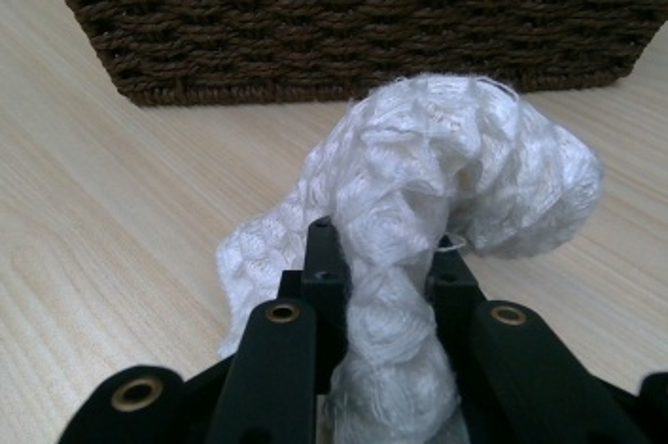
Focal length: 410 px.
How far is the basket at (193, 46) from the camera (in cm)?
18.7
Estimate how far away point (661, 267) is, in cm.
15.8
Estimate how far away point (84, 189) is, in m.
0.180
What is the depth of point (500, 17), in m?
0.178
